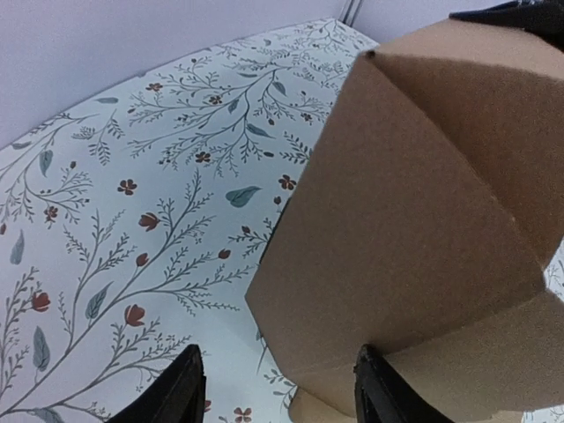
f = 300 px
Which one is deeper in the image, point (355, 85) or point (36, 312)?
Point (36, 312) is more distant.
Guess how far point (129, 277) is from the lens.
The depth is 19.1 centimeters.
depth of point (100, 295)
Around 17.7 centimeters.
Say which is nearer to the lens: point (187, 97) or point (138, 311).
The nearer one is point (138, 311).
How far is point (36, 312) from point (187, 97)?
roughly 26.0 centimeters
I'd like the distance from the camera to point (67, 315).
It's roughly 16.2 centimeters from the lens.
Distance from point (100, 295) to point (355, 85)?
Somewhere around 20.1 centimeters.
